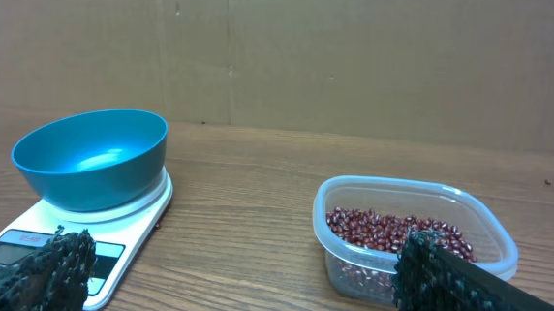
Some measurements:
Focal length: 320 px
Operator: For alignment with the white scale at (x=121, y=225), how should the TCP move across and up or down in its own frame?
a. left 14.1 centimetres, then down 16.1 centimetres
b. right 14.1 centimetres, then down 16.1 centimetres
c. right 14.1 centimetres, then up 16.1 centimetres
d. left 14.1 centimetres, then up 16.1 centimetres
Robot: a.
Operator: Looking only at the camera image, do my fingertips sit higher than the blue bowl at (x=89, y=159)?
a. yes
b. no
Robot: b.
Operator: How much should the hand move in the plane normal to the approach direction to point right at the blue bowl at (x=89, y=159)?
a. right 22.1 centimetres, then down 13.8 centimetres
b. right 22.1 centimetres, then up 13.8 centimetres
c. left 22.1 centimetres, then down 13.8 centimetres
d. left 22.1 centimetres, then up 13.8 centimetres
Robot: c.
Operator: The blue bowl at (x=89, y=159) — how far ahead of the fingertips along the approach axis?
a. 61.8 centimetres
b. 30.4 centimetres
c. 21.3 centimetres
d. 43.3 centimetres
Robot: b.
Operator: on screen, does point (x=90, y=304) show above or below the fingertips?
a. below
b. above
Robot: a.
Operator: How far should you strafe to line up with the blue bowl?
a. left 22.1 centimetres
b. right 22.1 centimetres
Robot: a.
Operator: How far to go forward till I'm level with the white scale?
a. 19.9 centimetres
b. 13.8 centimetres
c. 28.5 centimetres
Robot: a.
